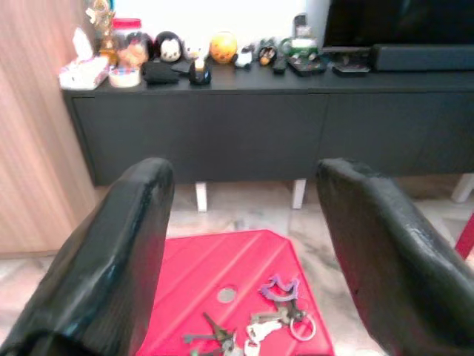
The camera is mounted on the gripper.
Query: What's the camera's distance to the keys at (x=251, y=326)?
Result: about 0.403m
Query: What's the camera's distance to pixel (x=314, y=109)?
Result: about 0.927m
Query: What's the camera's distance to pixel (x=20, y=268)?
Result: about 1.014m
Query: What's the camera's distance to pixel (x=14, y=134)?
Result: about 0.726m
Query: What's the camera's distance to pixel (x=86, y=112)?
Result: about 0.879m
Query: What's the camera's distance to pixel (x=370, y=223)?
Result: about 0.067m
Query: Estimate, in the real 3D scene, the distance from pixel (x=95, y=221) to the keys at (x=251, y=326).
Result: about 0.394m
